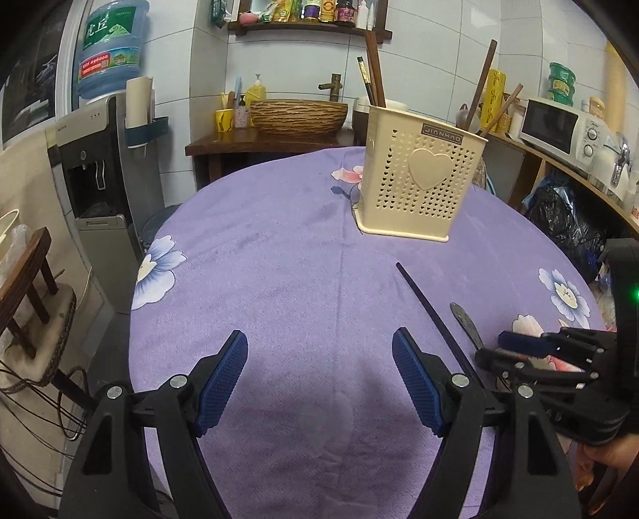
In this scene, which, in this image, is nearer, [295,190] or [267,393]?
[267,393]

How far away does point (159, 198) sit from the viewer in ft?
2.730

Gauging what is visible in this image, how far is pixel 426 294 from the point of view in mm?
227

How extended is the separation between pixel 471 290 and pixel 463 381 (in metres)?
0.208

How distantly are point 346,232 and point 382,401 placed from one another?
203mm

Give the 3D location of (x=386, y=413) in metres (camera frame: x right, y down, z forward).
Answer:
(0.044, 0.096, 0.137)

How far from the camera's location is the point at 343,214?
1.085 ft

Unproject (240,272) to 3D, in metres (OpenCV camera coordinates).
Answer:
(-0.076, 0.004, 0.226)

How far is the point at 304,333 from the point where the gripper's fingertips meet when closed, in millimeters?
54

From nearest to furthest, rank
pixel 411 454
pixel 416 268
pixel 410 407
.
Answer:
pixel 411 454
pixel 410 407
pixel 416 268

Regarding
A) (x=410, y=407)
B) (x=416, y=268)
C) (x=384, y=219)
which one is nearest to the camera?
(x=410, y=407)

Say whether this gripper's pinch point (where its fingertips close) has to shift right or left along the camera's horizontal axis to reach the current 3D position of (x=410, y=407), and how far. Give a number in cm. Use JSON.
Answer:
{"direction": "right", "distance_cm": 6.2}

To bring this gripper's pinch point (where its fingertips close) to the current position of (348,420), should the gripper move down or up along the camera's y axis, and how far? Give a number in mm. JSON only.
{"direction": "down", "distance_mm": 61}

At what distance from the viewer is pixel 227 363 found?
0.291 ft

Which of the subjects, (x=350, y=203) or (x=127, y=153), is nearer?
(x=350, y=203)

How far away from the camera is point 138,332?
158 millimetres

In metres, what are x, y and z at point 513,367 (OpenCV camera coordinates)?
(0.136, 0.070, 0.122)

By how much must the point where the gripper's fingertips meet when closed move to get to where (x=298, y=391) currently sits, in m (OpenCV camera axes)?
(-0.014, 0.046, 0.015)

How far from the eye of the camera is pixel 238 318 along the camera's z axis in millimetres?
185

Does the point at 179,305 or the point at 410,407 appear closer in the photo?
the point at 410,407

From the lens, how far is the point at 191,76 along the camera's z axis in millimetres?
587

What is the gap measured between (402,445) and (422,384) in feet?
0.270

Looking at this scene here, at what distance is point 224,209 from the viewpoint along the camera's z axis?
12.46 inches

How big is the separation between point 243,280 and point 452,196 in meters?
0.261

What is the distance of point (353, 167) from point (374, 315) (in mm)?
406

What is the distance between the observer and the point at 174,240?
0.832ft

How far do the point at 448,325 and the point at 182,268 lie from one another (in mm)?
262
